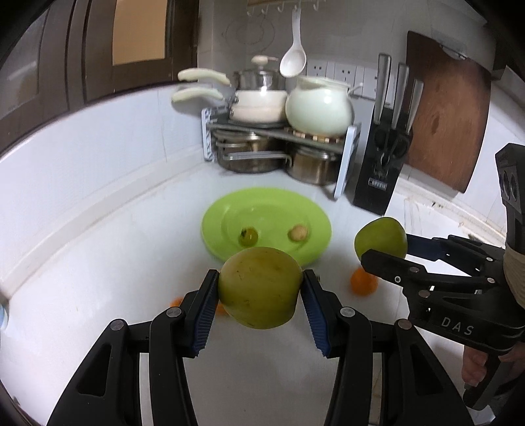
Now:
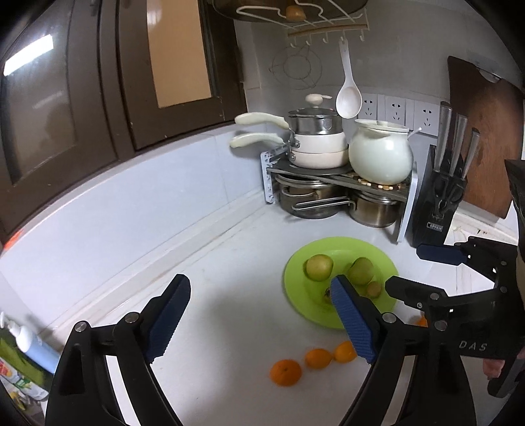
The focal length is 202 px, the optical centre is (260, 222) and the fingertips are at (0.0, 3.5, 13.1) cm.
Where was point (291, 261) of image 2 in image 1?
[214, 206]
